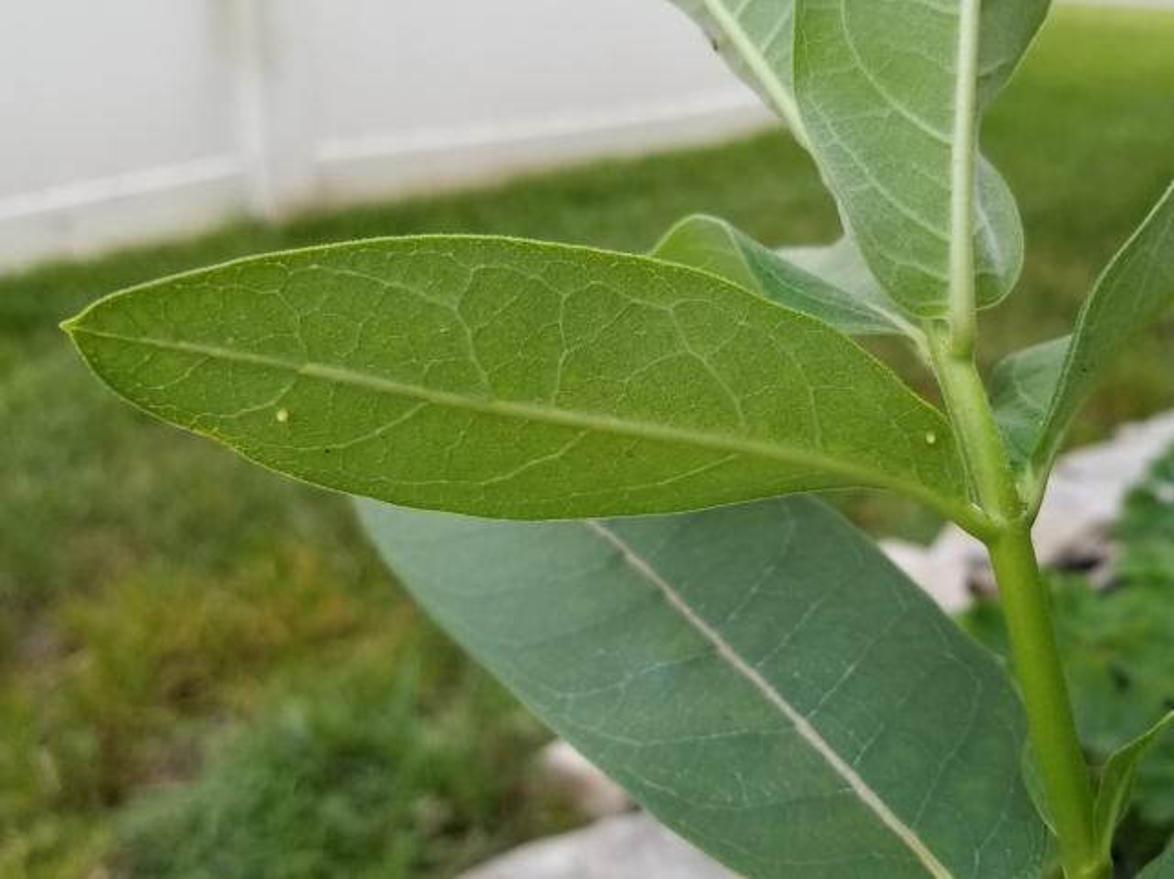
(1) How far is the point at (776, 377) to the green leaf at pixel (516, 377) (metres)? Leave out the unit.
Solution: 0.026
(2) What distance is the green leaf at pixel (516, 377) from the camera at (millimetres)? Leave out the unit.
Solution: 213
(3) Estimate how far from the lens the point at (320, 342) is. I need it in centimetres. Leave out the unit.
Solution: 20.6
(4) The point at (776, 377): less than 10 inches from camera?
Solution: Yes.
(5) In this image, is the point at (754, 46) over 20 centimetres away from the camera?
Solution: Yes.
